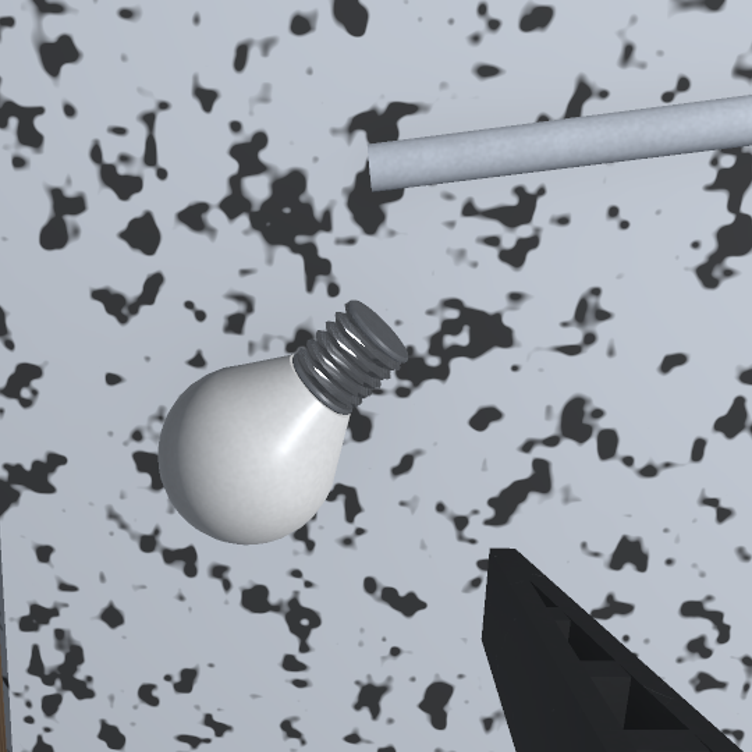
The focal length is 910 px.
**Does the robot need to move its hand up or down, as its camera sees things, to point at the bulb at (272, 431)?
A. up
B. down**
A

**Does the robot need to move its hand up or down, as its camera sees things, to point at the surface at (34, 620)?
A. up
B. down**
B

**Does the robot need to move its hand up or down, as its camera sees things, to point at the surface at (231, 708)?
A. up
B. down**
B

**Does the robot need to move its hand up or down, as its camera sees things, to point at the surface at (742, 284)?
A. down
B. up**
B

